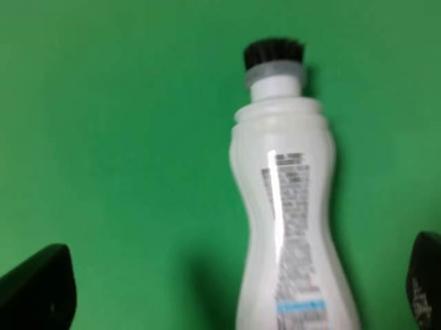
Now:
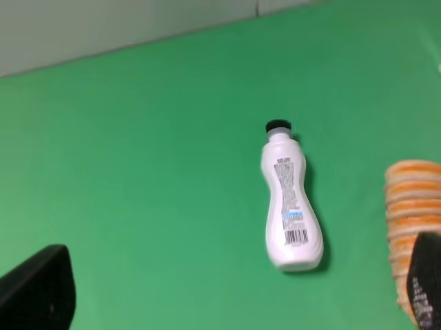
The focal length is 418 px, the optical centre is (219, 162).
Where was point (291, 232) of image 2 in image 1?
out of view
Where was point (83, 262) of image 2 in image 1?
out of view
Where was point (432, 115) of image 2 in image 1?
out of view
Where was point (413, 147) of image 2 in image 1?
out of view
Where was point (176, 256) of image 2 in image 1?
out of view
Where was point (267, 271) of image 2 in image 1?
out of view
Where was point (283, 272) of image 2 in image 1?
out of view
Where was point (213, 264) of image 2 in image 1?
out of view
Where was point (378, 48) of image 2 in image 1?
out of view
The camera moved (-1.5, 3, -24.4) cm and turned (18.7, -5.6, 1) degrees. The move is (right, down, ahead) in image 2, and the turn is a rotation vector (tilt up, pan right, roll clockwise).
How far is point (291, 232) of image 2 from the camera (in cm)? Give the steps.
Match in image 1: out of view, so can't triangulate
Depth by eye: about 33.4 cm
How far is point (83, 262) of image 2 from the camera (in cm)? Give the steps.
Match in image 1: out of view, so can't triangulate
Depth by eye: about 37.9 cm
